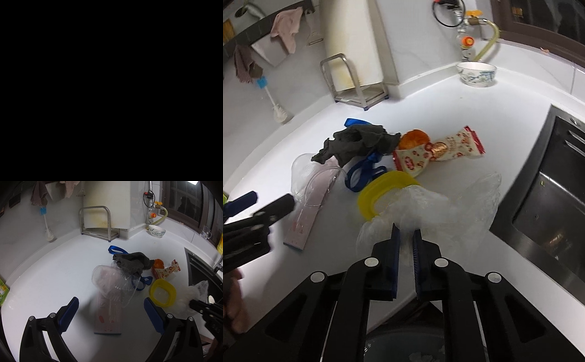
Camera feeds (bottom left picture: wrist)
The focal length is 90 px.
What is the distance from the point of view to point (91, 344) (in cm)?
11.9

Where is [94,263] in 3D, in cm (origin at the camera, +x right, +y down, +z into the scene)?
(-5.3, -3.6, 27.3)

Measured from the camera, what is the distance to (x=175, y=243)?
0.42m

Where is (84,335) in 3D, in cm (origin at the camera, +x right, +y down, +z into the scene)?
(-5.3, 12.0, 13.2)

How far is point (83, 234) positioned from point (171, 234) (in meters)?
0.61

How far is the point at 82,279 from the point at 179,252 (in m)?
0.49

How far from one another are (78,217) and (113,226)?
23.9cm

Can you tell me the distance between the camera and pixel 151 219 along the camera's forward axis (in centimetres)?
45.6

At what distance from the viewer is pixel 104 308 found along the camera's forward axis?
172 mm

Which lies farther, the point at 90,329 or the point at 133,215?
the point at 133,215

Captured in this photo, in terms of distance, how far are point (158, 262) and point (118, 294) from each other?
0.16 m

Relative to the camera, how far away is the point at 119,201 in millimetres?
237

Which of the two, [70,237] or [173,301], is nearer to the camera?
[173,301]

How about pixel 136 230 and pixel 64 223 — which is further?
pixel 136 230

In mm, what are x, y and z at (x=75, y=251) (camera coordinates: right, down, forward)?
(-152, -97, 328)

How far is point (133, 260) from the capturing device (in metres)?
0.21

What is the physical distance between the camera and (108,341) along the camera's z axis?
0.12 metres

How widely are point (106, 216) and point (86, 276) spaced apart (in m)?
0.26

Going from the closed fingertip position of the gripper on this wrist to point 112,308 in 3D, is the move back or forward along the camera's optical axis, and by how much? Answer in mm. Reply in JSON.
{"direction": "forward", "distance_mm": 43}

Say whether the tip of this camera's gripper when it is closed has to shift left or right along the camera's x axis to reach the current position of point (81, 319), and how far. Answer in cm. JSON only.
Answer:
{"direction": "left", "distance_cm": 6.3}

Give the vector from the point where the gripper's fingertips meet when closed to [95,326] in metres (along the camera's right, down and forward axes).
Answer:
(-0.031, 0.069, 0.015)

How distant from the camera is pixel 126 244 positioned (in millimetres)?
360

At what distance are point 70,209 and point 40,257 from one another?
0.968 ft

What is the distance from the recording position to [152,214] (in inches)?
16.19

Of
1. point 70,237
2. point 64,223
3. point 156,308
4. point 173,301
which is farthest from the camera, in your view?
point 70,237

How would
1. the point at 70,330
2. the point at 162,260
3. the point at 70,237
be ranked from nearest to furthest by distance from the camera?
1. the point at 70,330
2. the point at 162,260
3. the point at 70,237

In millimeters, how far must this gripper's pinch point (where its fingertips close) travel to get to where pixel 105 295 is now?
61
